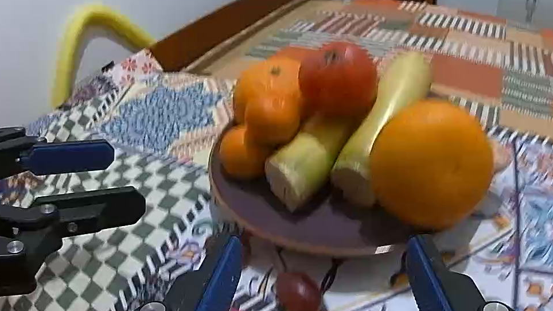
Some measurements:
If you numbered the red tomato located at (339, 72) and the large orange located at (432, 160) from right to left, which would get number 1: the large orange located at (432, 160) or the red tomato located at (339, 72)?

the large orange

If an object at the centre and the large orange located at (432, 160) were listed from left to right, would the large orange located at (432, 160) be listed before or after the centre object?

after

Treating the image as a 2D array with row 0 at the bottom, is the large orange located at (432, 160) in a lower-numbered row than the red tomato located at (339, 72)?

yes

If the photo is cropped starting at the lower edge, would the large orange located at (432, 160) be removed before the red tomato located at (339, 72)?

yes

